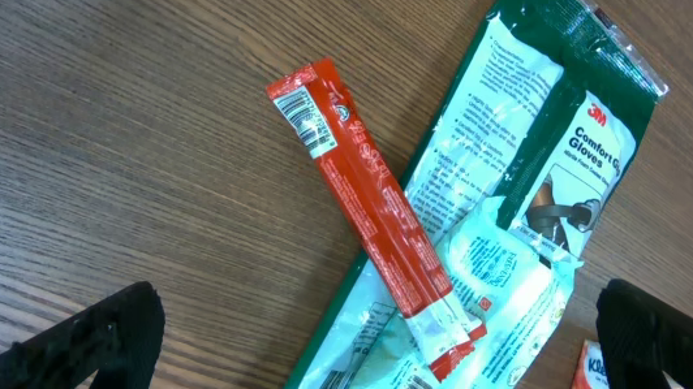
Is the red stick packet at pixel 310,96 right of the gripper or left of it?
left
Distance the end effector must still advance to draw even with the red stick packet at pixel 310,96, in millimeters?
113
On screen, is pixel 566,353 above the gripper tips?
no
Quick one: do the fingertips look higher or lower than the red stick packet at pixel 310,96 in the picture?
lower
